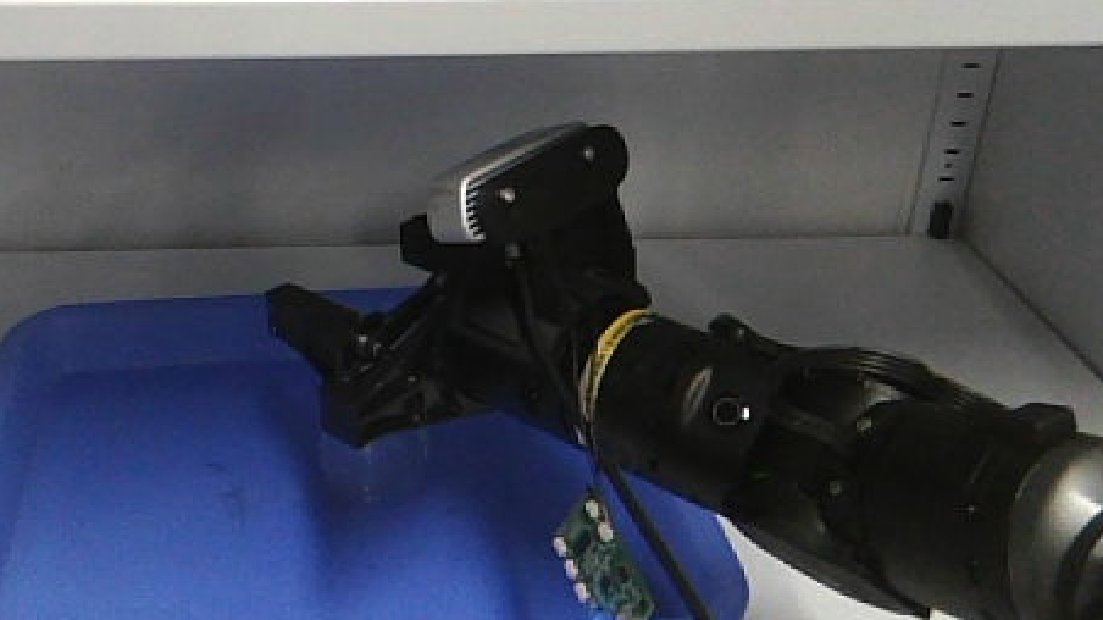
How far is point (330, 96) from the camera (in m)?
0.768
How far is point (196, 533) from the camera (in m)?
0.550
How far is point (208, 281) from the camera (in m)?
0.753
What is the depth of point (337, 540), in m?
0.546
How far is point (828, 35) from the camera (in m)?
0.375
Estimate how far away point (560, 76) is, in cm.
76.7
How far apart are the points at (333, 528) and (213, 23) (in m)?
0.280
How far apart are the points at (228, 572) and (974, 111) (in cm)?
55.9
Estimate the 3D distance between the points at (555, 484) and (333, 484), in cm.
10.8
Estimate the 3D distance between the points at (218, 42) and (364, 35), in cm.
4.4
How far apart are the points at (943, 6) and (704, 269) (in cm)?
40.8
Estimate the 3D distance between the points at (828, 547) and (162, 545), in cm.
30.4
